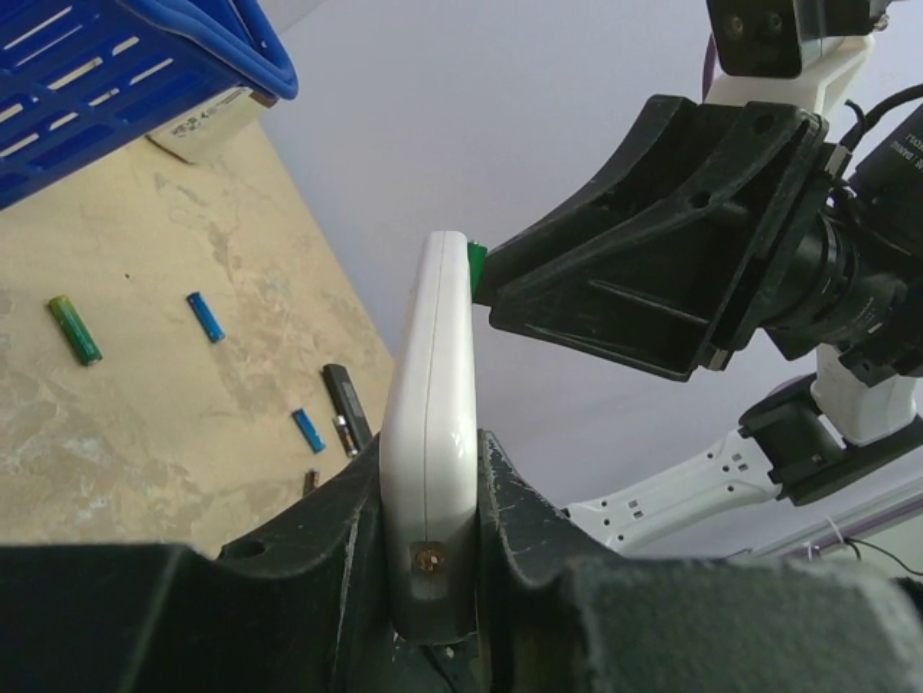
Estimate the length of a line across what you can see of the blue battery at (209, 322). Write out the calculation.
Real span ≈ 4.4 cm
Edges: (192, 293), (219, 340)
Span in pixels = √((219 − 192)² + (340 − 293)²) = 54 px
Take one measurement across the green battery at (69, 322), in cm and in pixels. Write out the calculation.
Real span ≈ 4.4 cm
Edges: (56, 298), (93, 363)
Span in pixels = √((93 − 56)² + (363 − 298)²) = 75 px
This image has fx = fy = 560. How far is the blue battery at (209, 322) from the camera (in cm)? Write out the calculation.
Distance = focal length × real span ÷ span in pixels = 560 × 4.4 ÷ 54 = 45.6 cm
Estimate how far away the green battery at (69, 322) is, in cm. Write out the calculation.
Distance = focal length × real span ÷ span in pixels = 560 × 4.4 ÷ 75 = 32.9 cm
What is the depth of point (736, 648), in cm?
3.0
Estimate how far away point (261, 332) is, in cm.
52.7
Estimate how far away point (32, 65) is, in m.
0.180
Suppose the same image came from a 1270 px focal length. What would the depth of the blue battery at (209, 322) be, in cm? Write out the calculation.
Distance = focal length × real span ÷ span in pixels = 1270 × 4.4 ÷ 54 = 103.5 cm
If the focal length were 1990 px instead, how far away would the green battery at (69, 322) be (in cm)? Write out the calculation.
Distance = focal length × real span ÷ span in pixels = 1990 × 4.4 ÷ 75 = 116.7 cm
